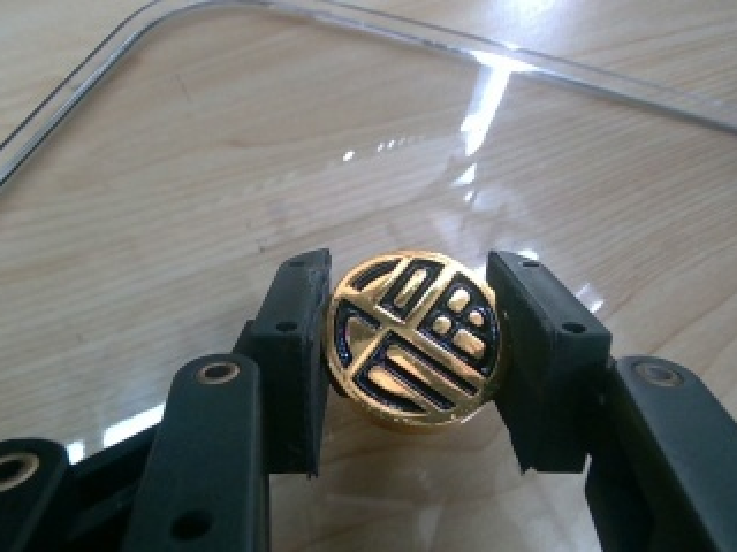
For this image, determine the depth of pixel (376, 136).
15.8 centimetres
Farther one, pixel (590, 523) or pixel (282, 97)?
Pixel (282, 97)
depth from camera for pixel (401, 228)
14.1 centimetres
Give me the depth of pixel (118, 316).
12.4 centimetres
